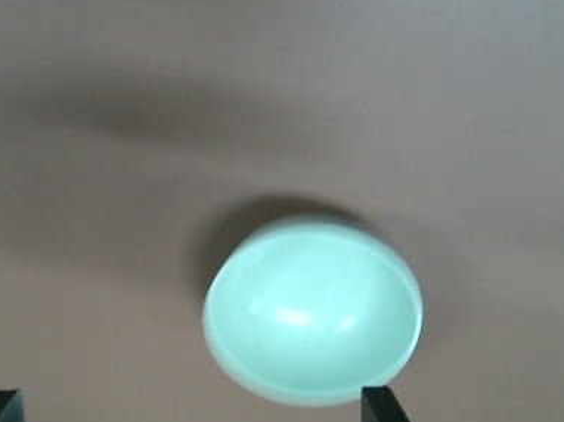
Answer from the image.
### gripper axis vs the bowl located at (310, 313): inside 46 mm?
no

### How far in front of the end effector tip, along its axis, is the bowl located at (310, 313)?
roughly 23.2 cm

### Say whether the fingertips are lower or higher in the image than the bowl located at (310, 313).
lower

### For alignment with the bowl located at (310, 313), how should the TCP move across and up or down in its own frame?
right 6.8 cm, down 5.7 cm

